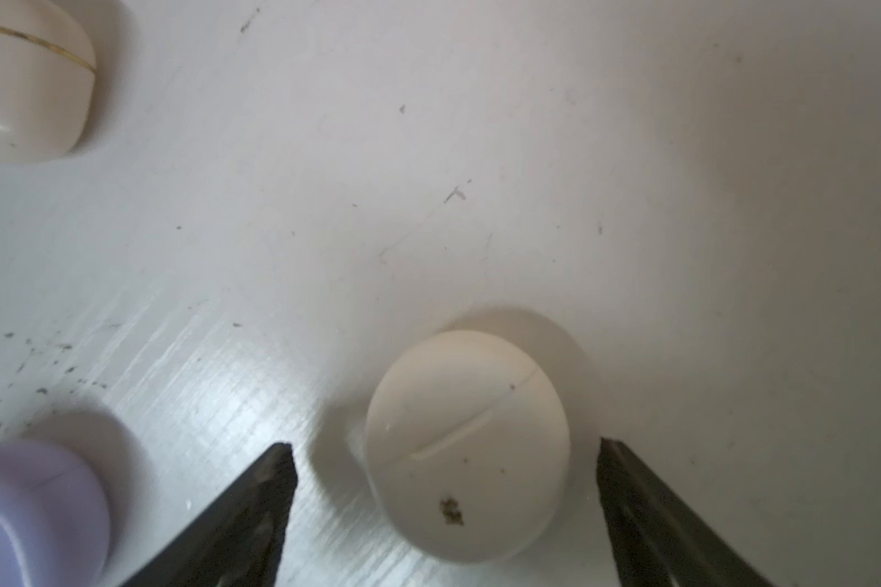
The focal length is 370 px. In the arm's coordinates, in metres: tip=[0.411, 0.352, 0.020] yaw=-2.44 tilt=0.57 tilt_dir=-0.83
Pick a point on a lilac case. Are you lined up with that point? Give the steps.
Lilac case: pixel (4, 521)
Spot straight below the gripper: (442, 466)
Gap right in the image ≈ -0.104 m
Gap up in the image ≈ -0.010 m
Image right, in the arm's axes = (cos(yaw), sin(yaw)) = (cos(-2.44), sin(-2.44)) = (-0.764, -0.645)
Image up, in the arm's axes = (-sin(yaw), cos(yaw)) = (0.645, -0.764)
Move = gap right × image right + gap up × image up = -0.104 × (-0.764, -0.645) + (-0.010) × (0.645, -0.764) = (0.073, 0.075) m
Target = tip + move = (0.411, 0.352) + (0.073, 0.075) = (0.484, 0.427) m
Distance to move = √(0.073² + 0.075²) = 0.105 m
Lined up (within 0.02 m)? 0.105 ≥ 0.02, so no
